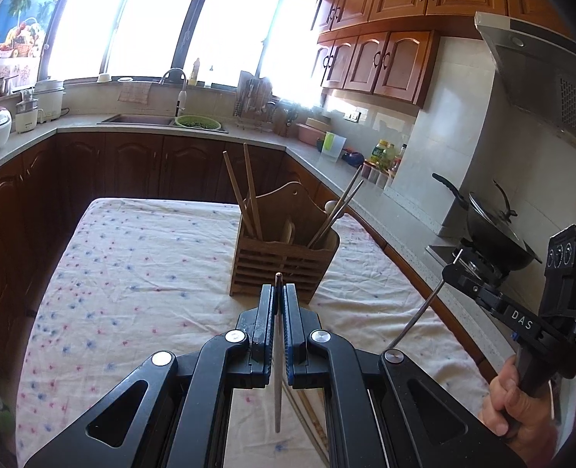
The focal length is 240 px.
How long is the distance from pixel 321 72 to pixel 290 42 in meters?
0.495

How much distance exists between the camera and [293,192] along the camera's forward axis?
1.200 feet

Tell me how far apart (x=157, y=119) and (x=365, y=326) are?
65.32 inches

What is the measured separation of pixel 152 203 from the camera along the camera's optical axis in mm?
515

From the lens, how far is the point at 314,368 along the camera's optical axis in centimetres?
6.5

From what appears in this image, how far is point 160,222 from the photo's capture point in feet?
1.549

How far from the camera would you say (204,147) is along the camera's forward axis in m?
1.200

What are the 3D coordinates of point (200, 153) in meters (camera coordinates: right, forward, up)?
(-0.484, 1.211, 0.450)

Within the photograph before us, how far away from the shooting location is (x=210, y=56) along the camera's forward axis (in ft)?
4.720

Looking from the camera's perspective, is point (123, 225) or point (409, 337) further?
point (123, 225)

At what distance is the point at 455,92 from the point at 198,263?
43.28 inches

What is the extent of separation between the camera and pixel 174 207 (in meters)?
0.529

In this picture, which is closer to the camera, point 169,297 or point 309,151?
point 169,297

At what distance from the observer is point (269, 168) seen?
55.18 inches

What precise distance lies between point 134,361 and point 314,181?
99.5cm

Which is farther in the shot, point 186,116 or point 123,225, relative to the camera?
point 186,116

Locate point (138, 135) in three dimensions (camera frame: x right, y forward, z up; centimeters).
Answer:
(-79.5, 100.8, 52.8)
